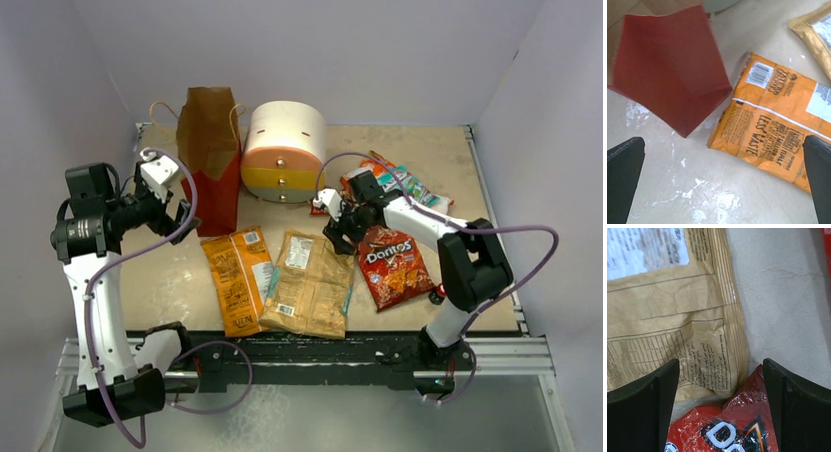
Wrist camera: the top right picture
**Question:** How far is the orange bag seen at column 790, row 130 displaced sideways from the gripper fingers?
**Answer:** Right by 8.8 cm.

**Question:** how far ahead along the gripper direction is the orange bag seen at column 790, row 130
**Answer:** 15.6 cm.

